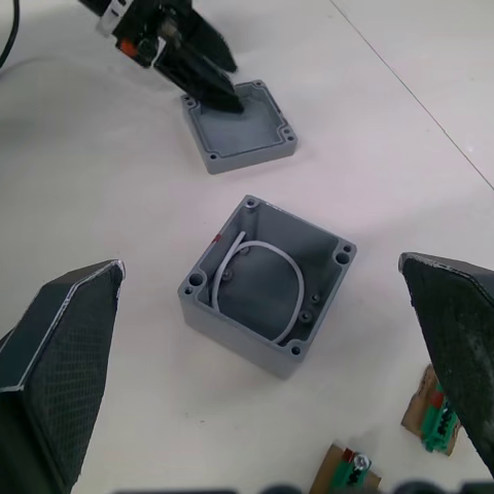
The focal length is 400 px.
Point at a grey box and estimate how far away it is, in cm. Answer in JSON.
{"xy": [257, 297], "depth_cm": 25.2}
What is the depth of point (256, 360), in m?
0.226
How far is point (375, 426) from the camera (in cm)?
21.7
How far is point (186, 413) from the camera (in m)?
0.219
